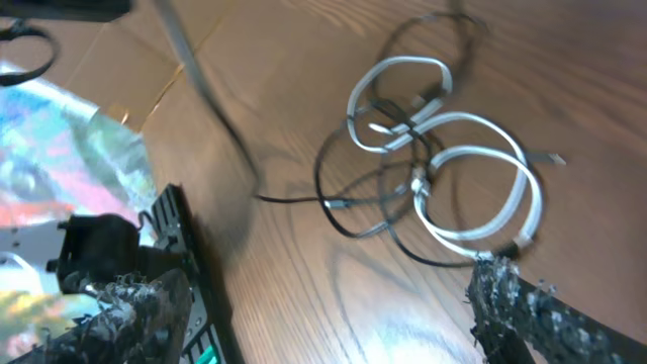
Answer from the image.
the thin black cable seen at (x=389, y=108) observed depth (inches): 14.5
